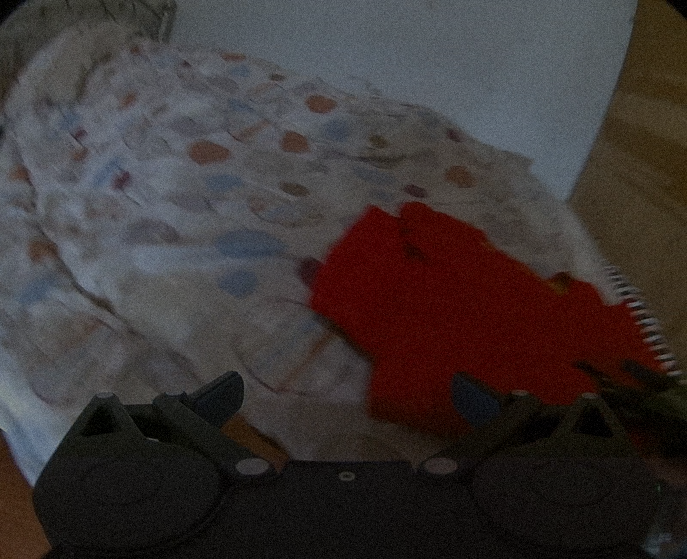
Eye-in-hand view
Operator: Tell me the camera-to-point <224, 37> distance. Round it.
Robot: 113 cm
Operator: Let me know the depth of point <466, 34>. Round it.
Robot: 100 cm
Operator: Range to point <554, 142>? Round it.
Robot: 120 cm
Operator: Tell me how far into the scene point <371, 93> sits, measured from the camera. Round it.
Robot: 126 cm
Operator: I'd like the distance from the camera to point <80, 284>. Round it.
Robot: 22 cm
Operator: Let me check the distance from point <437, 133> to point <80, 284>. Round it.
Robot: 68 cm
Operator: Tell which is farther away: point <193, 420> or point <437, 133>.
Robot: Point <437, 133>
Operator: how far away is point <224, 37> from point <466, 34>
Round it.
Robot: 117 cm
